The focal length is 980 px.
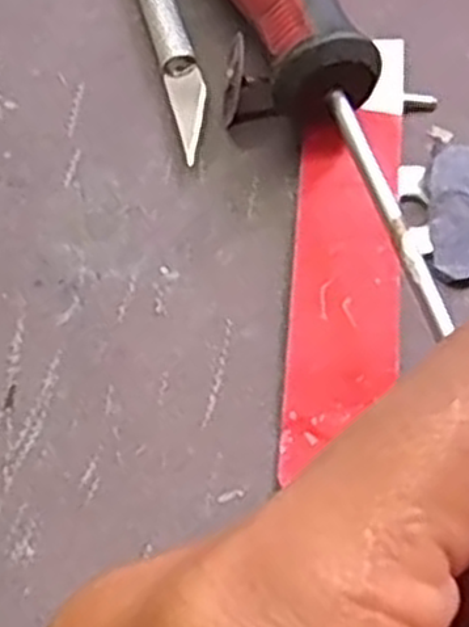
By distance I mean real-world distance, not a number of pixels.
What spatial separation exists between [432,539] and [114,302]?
0.102 m

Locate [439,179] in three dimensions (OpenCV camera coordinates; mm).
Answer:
(42, -27, 196)

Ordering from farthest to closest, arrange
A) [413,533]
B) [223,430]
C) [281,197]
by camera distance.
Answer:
[281,197] > [223,430] > [413,533]

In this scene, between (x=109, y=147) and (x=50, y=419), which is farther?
(x=109, y=147)

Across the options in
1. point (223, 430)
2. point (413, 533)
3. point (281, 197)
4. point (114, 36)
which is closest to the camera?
point (413, 533)

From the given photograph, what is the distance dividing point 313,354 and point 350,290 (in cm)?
1.5

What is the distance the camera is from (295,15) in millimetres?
189

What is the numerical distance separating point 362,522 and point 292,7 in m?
0.124

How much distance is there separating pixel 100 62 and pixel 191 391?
0.082 meters

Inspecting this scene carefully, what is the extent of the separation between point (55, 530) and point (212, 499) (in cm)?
2.6

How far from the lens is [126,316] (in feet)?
0.608

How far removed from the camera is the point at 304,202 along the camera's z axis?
0.194 meters

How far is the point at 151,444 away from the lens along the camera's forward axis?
174 millimetres

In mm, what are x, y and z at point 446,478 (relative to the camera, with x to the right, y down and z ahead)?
(21, 16, 99)

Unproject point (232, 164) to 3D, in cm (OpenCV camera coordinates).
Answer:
(0.0, -3.1, 20.2)

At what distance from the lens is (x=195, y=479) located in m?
0.171

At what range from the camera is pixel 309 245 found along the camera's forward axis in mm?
189

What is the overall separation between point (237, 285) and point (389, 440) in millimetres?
90

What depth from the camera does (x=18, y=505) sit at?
168mm

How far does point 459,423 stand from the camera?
0.102m

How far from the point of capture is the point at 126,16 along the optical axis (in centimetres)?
22.0

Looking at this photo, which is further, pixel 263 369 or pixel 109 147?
pixel 109 147
